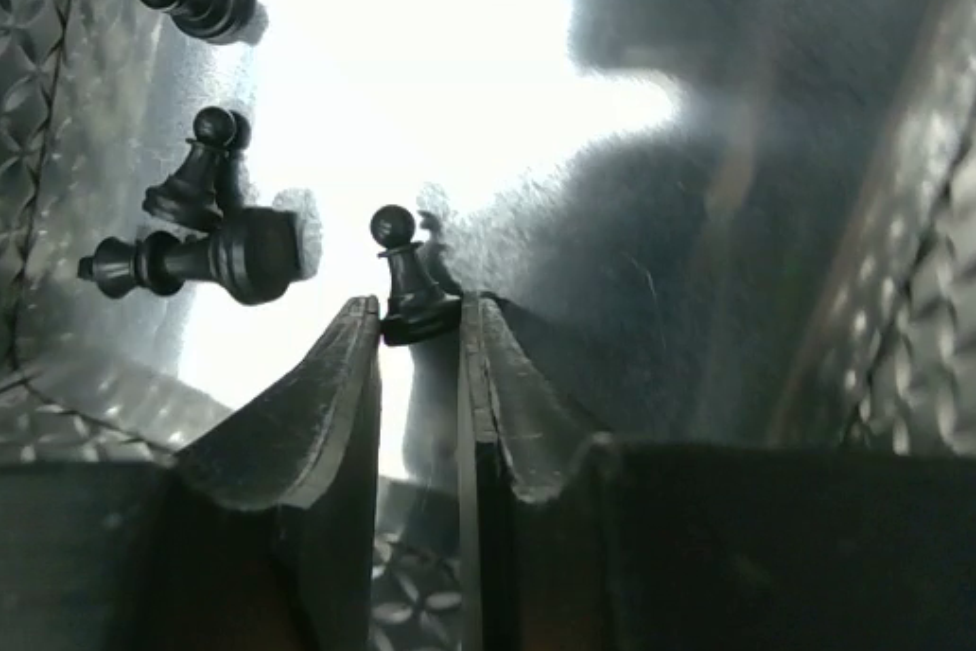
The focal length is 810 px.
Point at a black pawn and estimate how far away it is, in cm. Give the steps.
Pixel: (426, 311)
Endpoints: (410, 214), (423, 339)
Span in the image = √((423 - 410)² + (339 - 214)²) = 126 px
Real span ≈ 2.3 cm
Depth = focal length × real span / span in the image = 810 × 2.3 / 126 = 14.8 cm
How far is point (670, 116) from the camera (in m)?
0.145
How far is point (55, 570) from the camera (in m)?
0.031
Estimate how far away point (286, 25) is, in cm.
16.1
